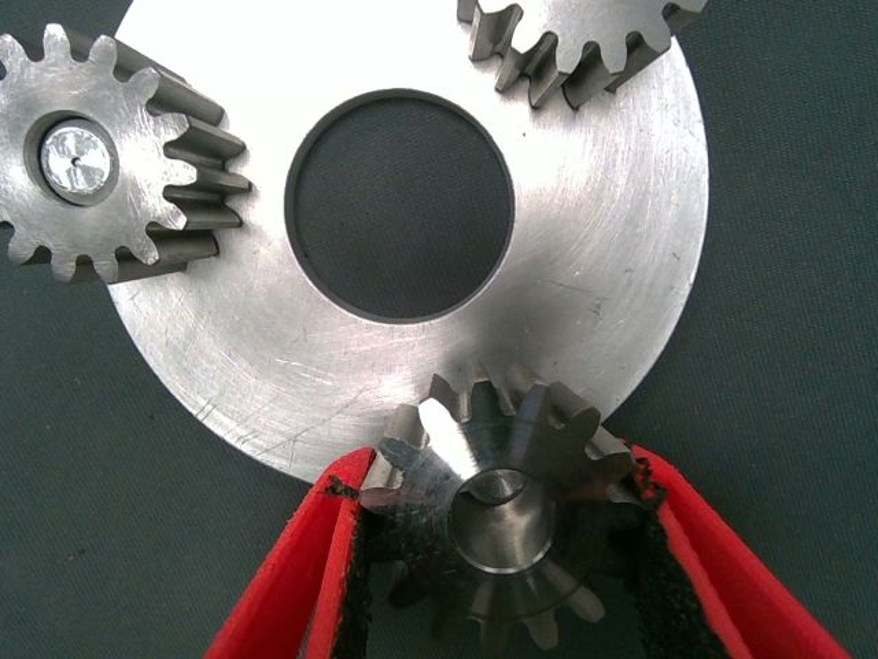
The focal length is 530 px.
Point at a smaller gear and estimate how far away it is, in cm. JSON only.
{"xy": [117, 184], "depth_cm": 8.9}
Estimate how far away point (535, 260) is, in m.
0.120
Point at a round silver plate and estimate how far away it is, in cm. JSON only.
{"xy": [299, 380], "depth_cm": 12.4}
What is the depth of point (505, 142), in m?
0.116
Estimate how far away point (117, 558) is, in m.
0.139
